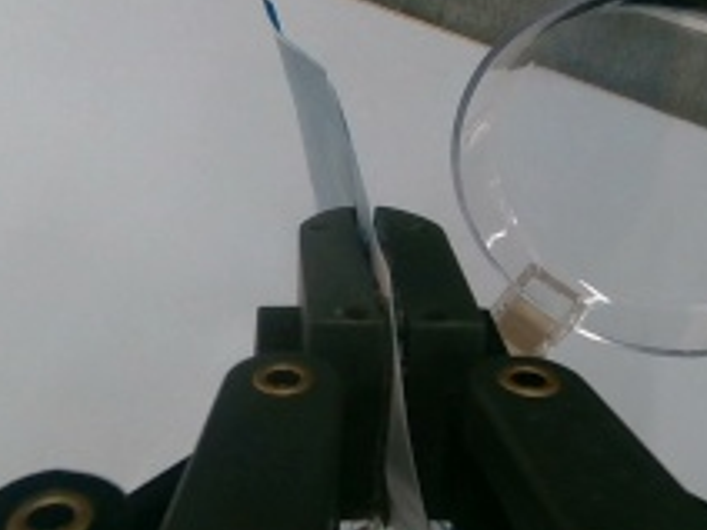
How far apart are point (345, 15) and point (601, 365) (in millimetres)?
213

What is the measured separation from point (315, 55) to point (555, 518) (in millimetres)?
321

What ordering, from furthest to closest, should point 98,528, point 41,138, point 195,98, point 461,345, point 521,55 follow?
1. point 195,98
2. point 41,138
3. point 521,55
4. point 461,345
5. point 98,528

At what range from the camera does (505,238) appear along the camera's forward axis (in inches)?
6.61

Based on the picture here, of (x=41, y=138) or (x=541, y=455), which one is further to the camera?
(x=41, y=138)

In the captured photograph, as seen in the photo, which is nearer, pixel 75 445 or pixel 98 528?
pixel 98 528

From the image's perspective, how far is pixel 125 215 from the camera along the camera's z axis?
0.290m

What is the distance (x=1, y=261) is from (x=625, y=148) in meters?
0.284

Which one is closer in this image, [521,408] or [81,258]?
[521,408]

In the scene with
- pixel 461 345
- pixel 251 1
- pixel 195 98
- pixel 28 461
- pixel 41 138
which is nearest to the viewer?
pixel 461 345

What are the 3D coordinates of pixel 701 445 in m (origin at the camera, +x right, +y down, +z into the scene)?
(0.134, 0.070, 0.283)

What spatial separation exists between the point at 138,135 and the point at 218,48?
0.214ft

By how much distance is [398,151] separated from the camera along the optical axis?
13.08 inches

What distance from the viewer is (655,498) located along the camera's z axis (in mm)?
63

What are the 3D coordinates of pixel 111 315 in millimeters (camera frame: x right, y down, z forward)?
(-91, 19, 266)

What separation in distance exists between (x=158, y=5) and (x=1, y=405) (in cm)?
21.0

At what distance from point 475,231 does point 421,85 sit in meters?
0.205

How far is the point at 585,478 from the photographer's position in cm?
6.5

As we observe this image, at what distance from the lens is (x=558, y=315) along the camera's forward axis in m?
0.173

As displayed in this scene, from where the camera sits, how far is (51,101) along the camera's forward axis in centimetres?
31.3

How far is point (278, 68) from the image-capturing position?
1.134 feet

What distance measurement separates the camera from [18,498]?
0.061 m

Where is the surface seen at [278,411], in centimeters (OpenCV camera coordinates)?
(-0.8, 1.5, 7.2)
